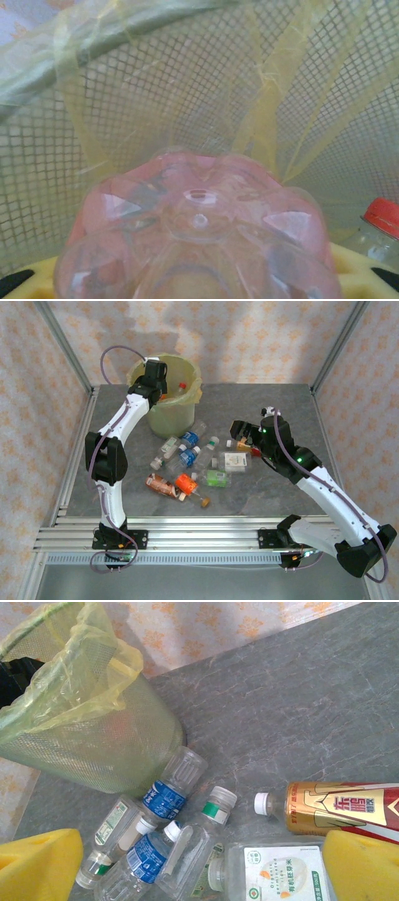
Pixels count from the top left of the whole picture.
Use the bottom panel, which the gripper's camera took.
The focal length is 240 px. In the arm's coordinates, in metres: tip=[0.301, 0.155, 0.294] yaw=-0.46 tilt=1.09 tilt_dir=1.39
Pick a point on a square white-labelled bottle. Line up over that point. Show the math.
Square white-labelled bottle: pixel (274, 870)
Where the gripper would land: (299, 880)
Error right in the picture ≈ -0.025 m
Error up in the picture ≈ 0.011 m
Picture right, in the arm's axes = (cos(yaw), sin(yaw)) = (cos(-0.46), sin(-0.46)) = (0.896, -0.444)
Picture up, in the arm's axes = (-sin(yaw), cos(yaw)) = (0.444, 0.896)
Move = error right * picture right + error up * picture up = -0.025 * (0.896, -0.444) + 0.011 * (0.444, 0.896) = (-0.018, 0.021) m
Target = tip + move = (0.301, 0.155) + (-0.018, 0.021) = (0.283, 0.176) m
Length of the move = sqrt((-0.018)^2 + 0.021^2) = 0.028 m
Already lined up (within 0.02 m)? 0.028 >= 0.02, so no
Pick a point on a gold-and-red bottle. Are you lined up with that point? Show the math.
Gold-and-red bottle: pixel (343, 807)
Where the gripper would land: (299, 880)
Error right in the picture ≈ 0.061 m
Error up in the picture ≈ 0.068 m
Picture right, in the arm's axes = (cos(yaw), sin(yaw)) = (cos(-0.46), sin(-0.46)) = (0.896, -0.444)
Picture up, in the arm's axes = (-sin(yaw), cos(yaw)) = (0.444, 0.896)
Move = error right * picture right + error up * picture up = 0.061 * (0.896, -0.444) + 0.068 * (0.444, 0.896) = (0.085, 0.034) m
Target = tip + move = (0.301, 0.155) + (0.085, 0.034) = (0.386, 0.189) m
Length of the move = sqrt(0.085^2 + 0.034^2) = 0.092 m
Lined up (within 0.02 m)? 0.092 >= 0.02, so no
